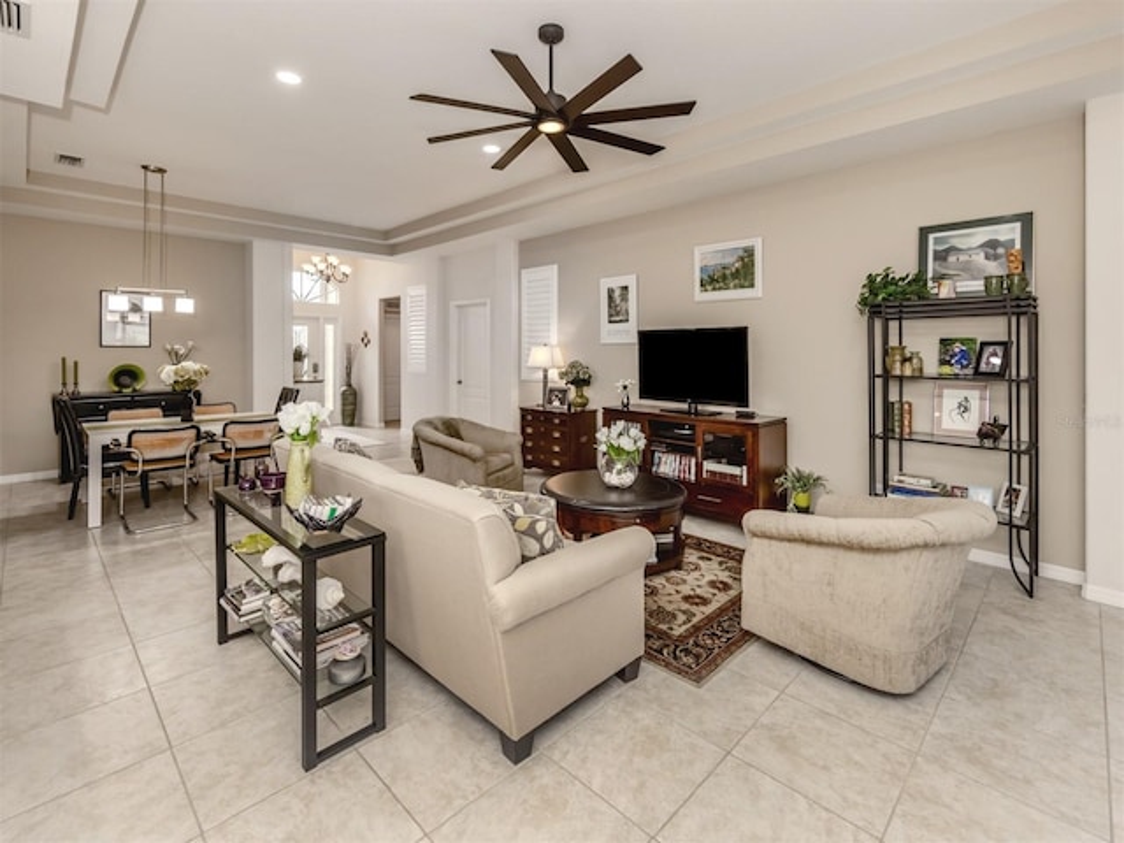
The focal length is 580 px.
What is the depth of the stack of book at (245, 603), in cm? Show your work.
Endpoints: (220, 598), (269, 598)
Physical size ~ 22.2 cm
Apparent size = 269 - 220 = 49 px
Depth = focal length * physical size / apparent size = 580 * 22.2 / 49 = 262.8 cm
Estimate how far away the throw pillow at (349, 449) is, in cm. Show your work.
Endpoints: (333, 446), (370, 456)
Physical size ~ 22.5 cm
Apparent size = sqrt((370 - 333)**2 + (456 - 446)**2) = 38 px
Depth = focal length * physical size / apparent size = 580 * 22.5 / 38 = 343.4 cm
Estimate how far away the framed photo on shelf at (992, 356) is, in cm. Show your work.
Endpoints: (992, 340), (992, 377)
Physical size ~ 22.3 cm
Apparent size = 377 - 340 = 37 px
Depth = focal length * physical size / apparent size = 580 * 22.3 / 37 = 349.6 cm
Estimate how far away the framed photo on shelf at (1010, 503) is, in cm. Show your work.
Endpoints: (1016, 483), (1008, 516)
Physical size ~ 20.6 cm
Apparent size = sqrt((1016 - 1008)**2 + (516 - 483)**2) = 34 px
Depth = focal length * physical size / apparent size = 580 * 20.6 / 34 = 351.4 cm
